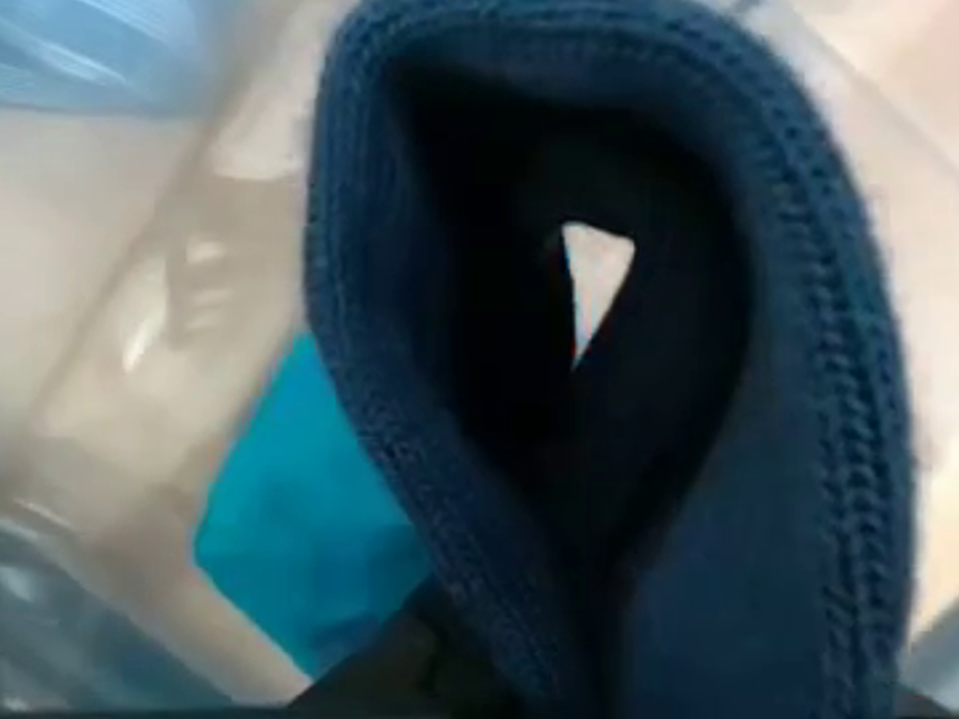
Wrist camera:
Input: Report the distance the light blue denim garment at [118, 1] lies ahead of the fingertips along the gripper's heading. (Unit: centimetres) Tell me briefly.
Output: Close to 9.3 cm.
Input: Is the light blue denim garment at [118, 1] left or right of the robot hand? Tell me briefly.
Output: Left, I think.
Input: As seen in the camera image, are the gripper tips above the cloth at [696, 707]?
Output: Yes.
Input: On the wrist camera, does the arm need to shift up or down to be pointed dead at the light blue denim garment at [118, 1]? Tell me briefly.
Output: Up in the wrist-cam view.
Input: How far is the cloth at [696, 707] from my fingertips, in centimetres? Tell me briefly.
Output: Roughly 5.3 cm.
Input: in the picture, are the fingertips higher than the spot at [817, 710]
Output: Yes.
